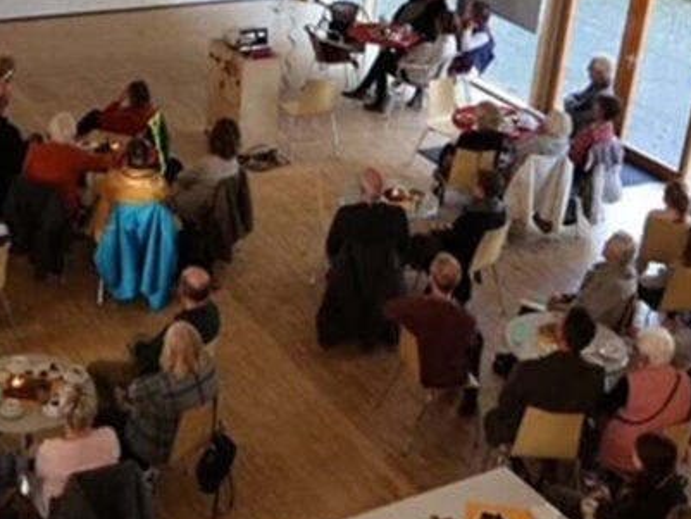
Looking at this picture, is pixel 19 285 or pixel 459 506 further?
pixel 19 285

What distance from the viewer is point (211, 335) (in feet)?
21.5

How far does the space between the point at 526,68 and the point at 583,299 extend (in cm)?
554

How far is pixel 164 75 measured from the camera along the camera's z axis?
1241cm

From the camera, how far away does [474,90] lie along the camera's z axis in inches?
511

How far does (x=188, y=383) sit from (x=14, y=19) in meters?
8.75

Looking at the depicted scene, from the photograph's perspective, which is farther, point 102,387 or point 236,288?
point 236,288

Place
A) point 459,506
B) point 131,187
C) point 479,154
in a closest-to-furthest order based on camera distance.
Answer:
point 459,506 < point 131,187 < point 479,154

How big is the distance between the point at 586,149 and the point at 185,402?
16.4 feet

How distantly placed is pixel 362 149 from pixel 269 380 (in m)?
3.99

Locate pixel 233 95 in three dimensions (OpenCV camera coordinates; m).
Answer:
(-0.95, -1.40, 10.69)

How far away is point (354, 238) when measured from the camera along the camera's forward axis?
7.82 m

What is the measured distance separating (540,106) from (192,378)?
23.9ft

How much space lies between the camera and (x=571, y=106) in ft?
34.7

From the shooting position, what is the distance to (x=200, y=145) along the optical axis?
35.7 ft

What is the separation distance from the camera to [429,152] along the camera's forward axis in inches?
449

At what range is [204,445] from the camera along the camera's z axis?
6381 mm

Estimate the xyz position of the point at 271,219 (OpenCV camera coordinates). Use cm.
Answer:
(-58, -31, 980)

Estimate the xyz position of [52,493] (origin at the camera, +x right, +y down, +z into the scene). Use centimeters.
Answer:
(-131, 105, 562)

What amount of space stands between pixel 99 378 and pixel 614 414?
8.58 ft

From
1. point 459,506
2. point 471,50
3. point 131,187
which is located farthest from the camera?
point 471,50

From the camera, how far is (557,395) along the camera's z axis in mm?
6292

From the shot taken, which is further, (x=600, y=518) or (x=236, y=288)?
(x=236, y=288)
